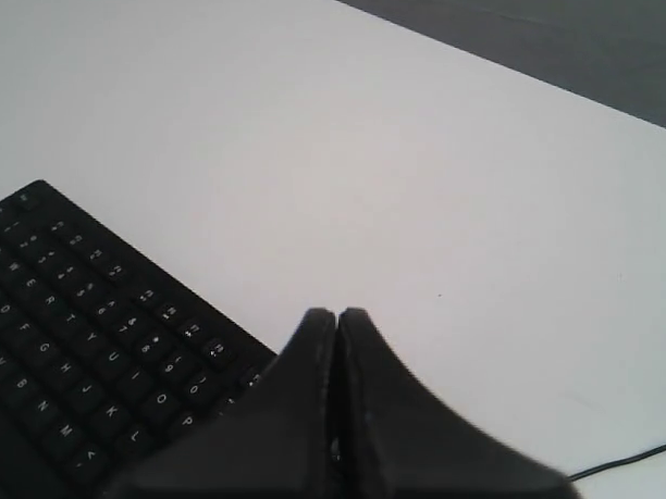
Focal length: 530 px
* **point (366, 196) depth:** 15.5 in.
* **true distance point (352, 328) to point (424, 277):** 9.6 in.
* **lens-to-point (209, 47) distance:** 20.7 in.
